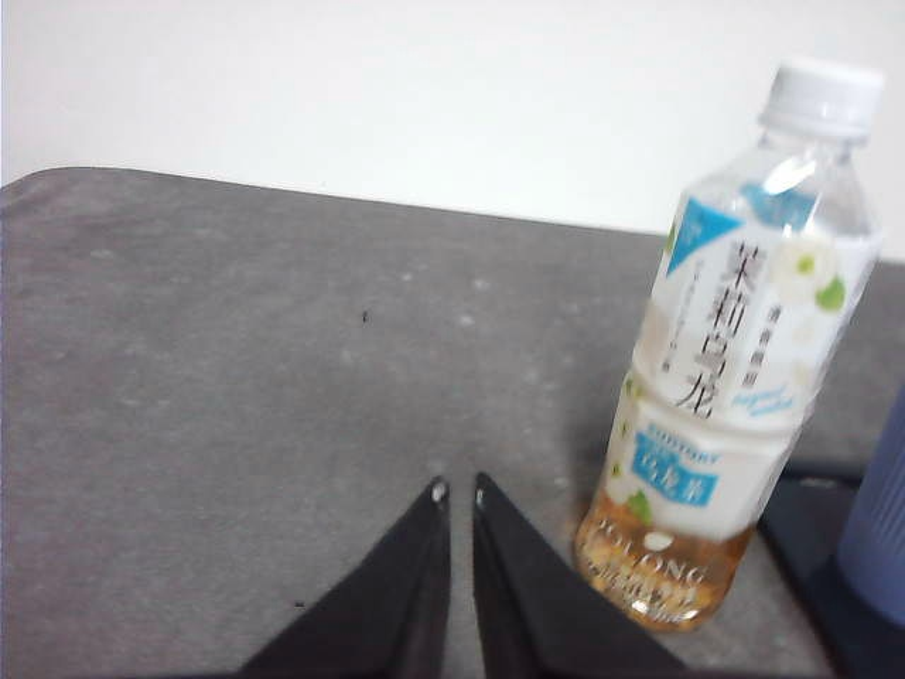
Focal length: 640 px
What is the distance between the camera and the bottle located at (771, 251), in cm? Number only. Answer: 19.2
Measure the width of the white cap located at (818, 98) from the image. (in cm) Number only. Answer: 3.0
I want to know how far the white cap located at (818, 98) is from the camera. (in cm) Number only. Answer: 19.0
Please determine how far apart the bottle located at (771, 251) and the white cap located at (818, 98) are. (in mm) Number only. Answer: 46
